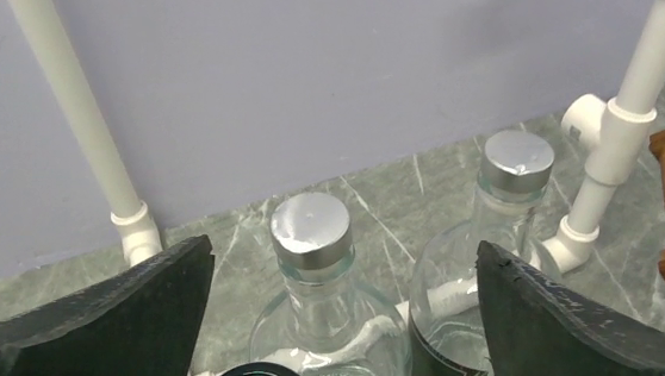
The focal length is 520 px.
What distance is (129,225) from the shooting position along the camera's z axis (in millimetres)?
490

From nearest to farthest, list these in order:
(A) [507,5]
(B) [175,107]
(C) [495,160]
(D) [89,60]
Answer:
1. (C) [495,160]
2. (D) [89,60]
3. (B) [175,107]
4. (A) [507,5]

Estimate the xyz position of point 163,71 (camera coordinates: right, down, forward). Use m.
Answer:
(-0.142, -0.099, 0.446)

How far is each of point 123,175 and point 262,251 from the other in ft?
0.476

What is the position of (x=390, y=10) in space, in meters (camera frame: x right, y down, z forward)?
(0.055, -0.167, 0.481)

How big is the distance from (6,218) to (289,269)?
385 millimetres

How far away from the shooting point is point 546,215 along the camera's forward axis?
0.520m

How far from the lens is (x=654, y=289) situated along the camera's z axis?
17.60 inches

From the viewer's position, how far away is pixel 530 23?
54.8cm

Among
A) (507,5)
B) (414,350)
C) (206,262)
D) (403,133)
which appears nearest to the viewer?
(206,262)

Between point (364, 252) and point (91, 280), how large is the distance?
0.261m

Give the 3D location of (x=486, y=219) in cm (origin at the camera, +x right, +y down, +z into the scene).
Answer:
(7.8, 1.6, 25.6)

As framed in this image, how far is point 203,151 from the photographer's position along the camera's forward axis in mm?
507

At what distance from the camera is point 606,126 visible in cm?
36.4

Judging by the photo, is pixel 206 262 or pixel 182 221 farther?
pixel 182 221

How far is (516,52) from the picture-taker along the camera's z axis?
0.568m

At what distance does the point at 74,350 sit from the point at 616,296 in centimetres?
47.4

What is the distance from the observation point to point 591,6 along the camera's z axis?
563mm

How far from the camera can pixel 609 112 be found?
0.357m

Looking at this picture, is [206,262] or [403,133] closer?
[206,262]

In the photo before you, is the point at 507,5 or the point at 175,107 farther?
the point at 507,5

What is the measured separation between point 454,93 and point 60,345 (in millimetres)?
541

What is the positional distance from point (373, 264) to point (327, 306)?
27.1 cm
